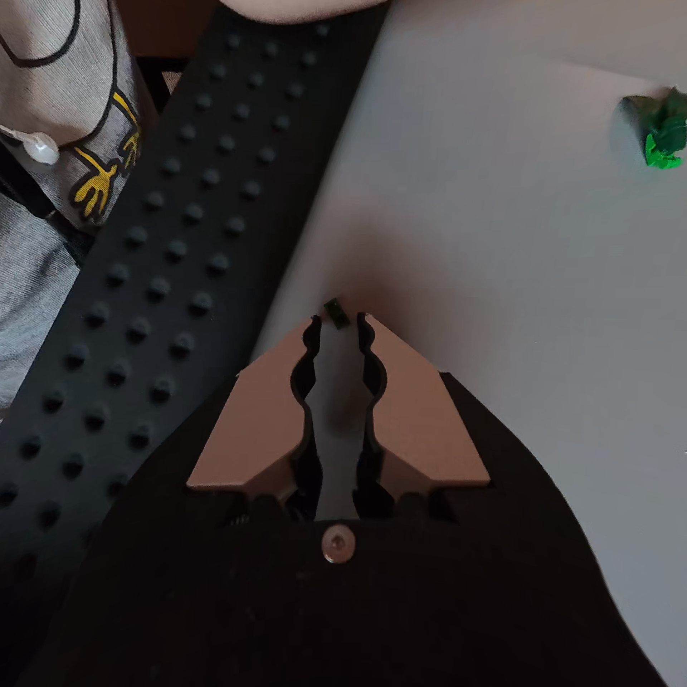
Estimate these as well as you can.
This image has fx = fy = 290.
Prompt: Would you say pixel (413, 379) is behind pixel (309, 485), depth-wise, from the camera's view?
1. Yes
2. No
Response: 2

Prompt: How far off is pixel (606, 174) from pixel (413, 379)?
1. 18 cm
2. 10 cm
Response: 1

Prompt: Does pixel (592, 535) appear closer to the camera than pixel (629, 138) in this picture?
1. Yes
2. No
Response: 1

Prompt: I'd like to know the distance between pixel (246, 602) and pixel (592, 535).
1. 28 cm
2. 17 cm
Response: 2

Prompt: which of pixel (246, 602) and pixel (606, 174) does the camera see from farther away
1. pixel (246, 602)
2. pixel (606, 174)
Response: 2

